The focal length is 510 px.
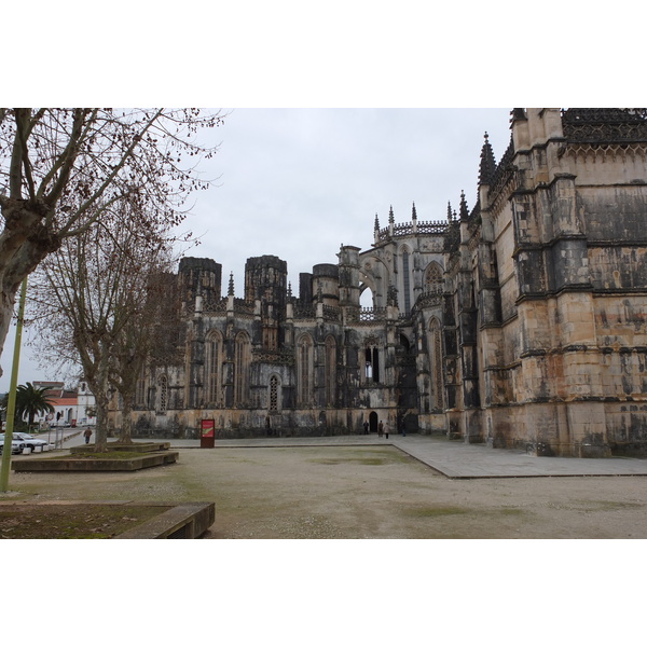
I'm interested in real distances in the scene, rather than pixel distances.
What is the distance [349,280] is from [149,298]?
31.3 m

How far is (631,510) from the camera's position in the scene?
7.73 metres

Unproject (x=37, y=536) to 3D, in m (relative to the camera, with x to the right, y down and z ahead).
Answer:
(-3.05, 2.27, 5.47)

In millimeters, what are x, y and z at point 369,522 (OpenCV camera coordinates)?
(623, 2704, 6973)

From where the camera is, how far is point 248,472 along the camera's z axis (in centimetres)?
1396

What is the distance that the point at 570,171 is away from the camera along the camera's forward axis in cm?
1844

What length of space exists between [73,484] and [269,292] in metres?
36.3

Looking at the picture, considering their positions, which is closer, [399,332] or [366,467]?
[366,467]

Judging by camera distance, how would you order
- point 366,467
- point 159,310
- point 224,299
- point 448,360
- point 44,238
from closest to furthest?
1. point 44,238
2. point 366,467
3. point 159,310
4. point 448,360
5. point 224,299

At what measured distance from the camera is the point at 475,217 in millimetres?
27406

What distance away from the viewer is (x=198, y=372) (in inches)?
1564

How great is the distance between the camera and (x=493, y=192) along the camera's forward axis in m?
23.3

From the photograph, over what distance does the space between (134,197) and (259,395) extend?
3403 cm

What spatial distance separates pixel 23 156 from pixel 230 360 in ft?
113

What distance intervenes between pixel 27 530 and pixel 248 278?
44.5 meters

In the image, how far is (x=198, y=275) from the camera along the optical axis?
156ft

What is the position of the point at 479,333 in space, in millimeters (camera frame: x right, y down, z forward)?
(7859, 517, 25875)

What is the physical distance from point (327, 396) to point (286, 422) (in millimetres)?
4266

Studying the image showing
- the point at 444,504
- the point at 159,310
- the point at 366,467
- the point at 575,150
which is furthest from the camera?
the point at 159,310

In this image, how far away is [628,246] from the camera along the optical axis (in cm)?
1789

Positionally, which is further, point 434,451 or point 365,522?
point 434,451

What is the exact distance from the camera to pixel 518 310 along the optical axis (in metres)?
18.2

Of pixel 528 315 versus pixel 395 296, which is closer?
pixel 528 315
